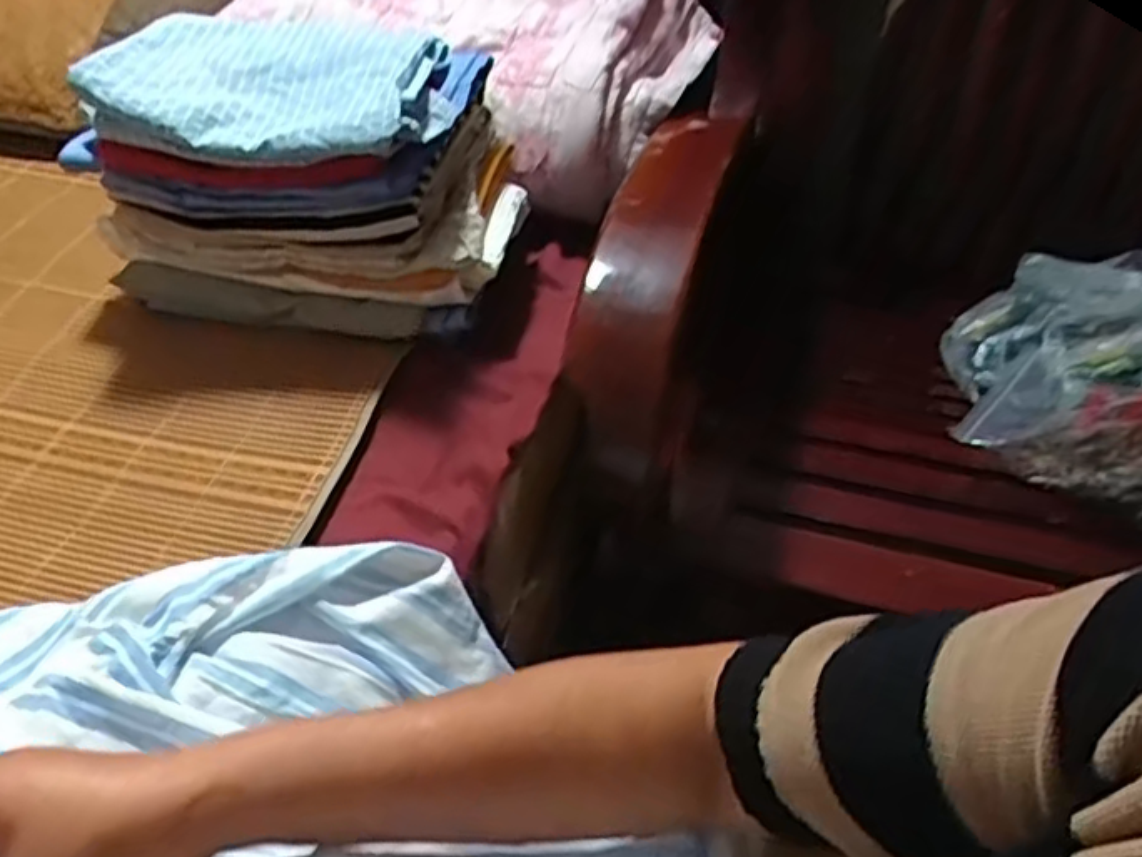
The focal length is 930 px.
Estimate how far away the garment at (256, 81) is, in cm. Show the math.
Opposite edges: (66, 78), (435, 91)
True span ≈ 27.7 cm
Apparent span = √((435 − 66)² + (91 − 78)²) = 369 px
Distance = focal length × true span ÷ apparent span = 930 × 27.7 ÷ 369 = 69.8 cm
